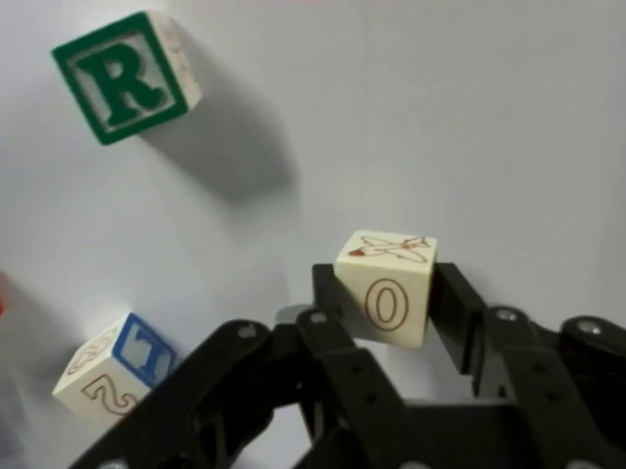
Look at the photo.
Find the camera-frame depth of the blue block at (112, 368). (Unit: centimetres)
18.1 cm or so.

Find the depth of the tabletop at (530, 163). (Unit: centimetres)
19.6 cm or so.

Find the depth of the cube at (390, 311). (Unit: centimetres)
16.2 cm or so.

